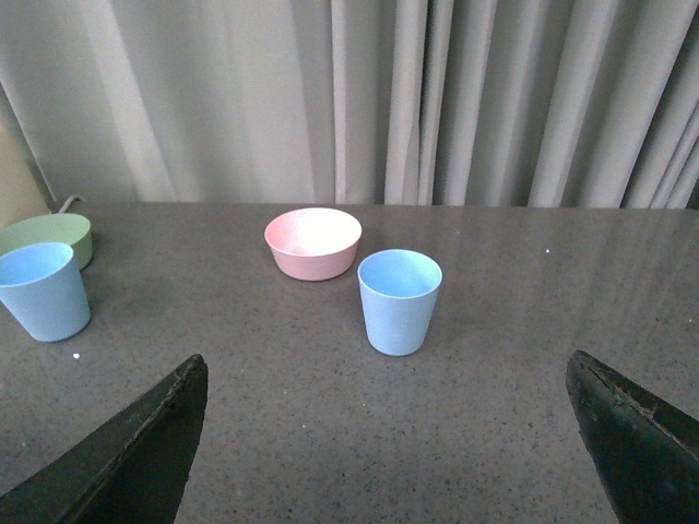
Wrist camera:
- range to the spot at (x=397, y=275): 0.438 m.
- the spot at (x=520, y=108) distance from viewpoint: 0.622 m.
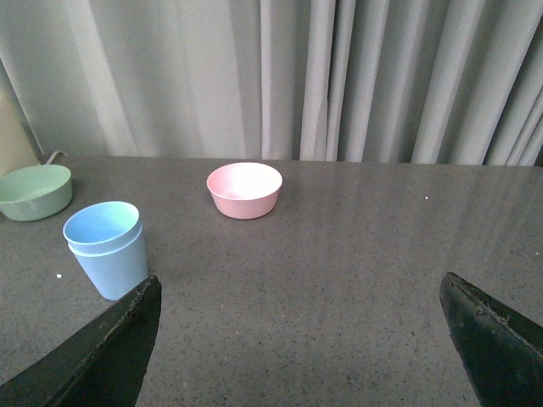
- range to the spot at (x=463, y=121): 0.663 m.
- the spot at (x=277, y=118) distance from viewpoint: 0.659 m.
